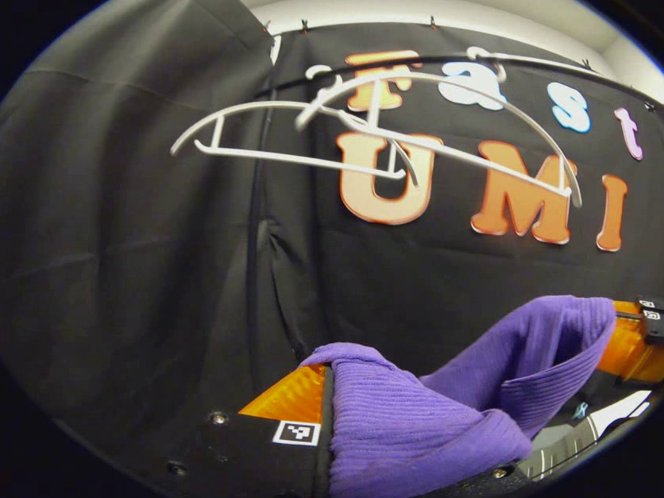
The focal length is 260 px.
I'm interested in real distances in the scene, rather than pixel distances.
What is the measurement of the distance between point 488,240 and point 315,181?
56.5 centimetres

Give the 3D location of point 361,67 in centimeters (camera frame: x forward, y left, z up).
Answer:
(26.2, -3.8, 28.3)

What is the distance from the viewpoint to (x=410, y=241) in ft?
2.267

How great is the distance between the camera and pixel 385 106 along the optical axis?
655 millimetres

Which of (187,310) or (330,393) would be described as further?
(187,310)

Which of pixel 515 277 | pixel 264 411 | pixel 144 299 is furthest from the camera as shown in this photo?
pixel 515 277

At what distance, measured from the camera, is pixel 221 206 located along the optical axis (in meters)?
0.632

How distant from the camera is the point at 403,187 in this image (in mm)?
681

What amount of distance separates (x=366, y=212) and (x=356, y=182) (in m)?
0.107

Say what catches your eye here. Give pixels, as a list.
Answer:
- purple ribbed knit garment [406,417]

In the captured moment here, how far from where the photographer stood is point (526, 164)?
1.784 ft

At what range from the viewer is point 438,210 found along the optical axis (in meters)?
0.649

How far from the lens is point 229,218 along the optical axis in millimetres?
672

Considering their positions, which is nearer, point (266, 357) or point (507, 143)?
point (507, 143)

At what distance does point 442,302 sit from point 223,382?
0.742 m

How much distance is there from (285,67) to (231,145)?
385mm

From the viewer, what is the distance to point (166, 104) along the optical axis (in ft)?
1.191

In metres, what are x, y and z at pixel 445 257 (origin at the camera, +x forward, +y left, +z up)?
(0.664, -0.320, -0.030)
